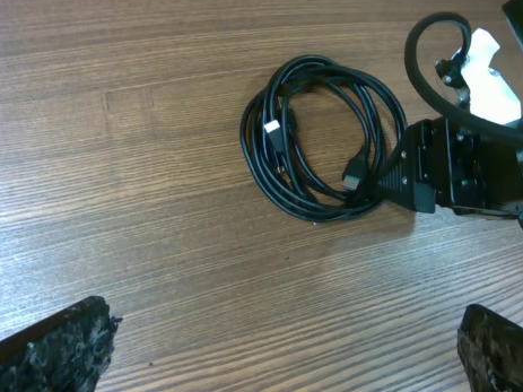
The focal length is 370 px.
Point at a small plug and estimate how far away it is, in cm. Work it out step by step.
Location: (355, 171)
Endpoints: (346, 190), (364, 154)
Span in the image = sqrt((364 - 346)**2 + (190 - 154)**2) = 40 px
Real span ~ 3.9 cm
Distance from the camera = focal length * real span / span in the image = 370 * 3.9 / 40 = 36.1 cm
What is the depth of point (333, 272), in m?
0.325
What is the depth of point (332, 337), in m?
0.312
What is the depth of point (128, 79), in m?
0.317
